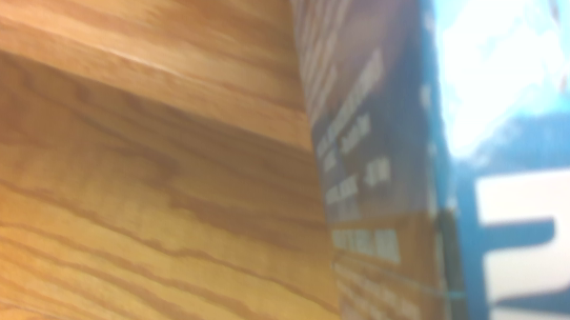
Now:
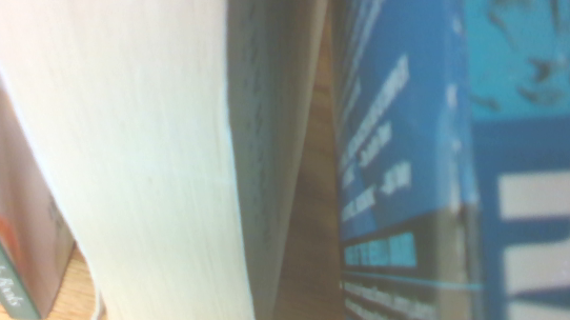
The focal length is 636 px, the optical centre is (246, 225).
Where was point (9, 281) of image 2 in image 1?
out of view
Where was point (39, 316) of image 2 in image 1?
out of view
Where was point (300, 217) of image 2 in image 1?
out of view
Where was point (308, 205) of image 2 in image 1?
out of view
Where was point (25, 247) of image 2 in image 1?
out of view
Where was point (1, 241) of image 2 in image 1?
out of view
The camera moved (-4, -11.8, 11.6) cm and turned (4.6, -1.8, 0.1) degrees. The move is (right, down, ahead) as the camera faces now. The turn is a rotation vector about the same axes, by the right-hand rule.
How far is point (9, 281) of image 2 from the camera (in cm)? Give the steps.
Same point in image 1: out of view, so can't triangulate
Depth by eye ~ 14.3 cm
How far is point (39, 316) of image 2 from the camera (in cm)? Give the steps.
Same point in image 1: out of view, so can't triangulate
Depth by eye ~ 15.6 cm
